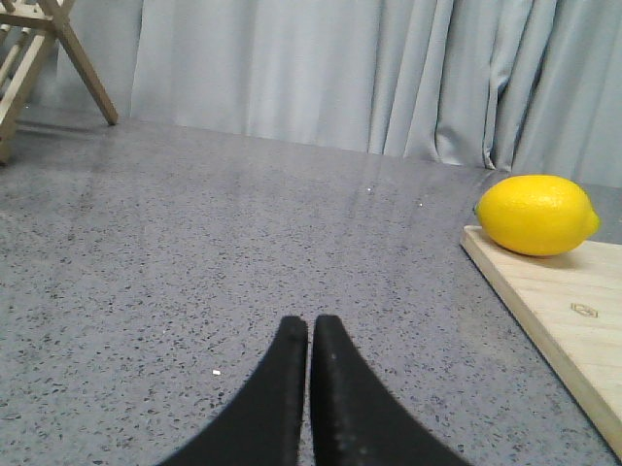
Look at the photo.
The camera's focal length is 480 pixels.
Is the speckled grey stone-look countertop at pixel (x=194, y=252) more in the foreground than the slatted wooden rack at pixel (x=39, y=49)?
yep
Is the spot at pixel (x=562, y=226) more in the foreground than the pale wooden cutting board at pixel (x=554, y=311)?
nope
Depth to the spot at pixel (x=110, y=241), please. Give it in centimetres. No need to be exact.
36 centimetres
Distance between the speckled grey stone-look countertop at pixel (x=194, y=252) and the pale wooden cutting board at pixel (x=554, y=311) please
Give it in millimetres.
254 millimetres
